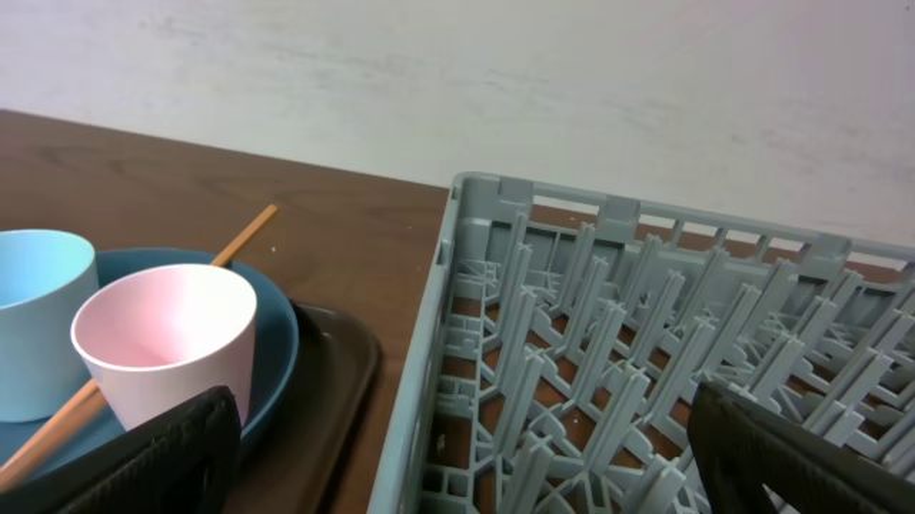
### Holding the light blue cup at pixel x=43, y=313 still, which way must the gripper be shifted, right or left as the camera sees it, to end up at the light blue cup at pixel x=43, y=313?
Left.

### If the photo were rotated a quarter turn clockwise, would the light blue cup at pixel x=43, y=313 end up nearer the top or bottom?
Top.

